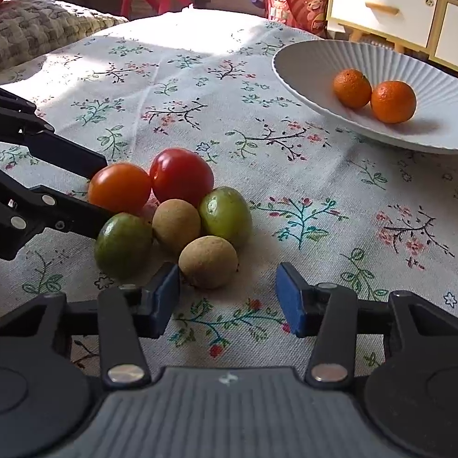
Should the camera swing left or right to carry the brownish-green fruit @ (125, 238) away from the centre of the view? right
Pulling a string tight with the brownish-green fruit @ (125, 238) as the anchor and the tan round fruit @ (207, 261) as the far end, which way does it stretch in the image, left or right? right
